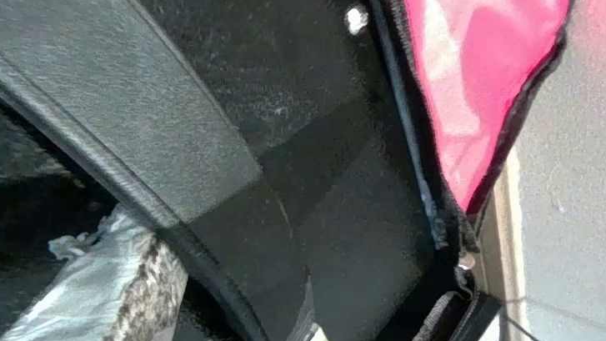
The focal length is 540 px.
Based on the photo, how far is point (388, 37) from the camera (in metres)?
0.21

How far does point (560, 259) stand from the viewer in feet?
1.74

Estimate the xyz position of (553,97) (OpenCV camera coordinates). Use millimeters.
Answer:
(191, -57, 393)

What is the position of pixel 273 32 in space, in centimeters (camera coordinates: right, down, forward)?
(-0.9, -4.3, 17.2)

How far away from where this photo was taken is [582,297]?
549 millimetres

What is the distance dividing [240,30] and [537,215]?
17.08 inches

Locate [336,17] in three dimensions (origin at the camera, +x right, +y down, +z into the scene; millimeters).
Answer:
(12, -54, 191)

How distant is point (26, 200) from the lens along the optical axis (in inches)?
5.09

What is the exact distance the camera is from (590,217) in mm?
454

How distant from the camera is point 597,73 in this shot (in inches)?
13.88

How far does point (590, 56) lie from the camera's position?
0.35 m

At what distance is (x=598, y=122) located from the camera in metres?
0.38

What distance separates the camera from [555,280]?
22.12 inches
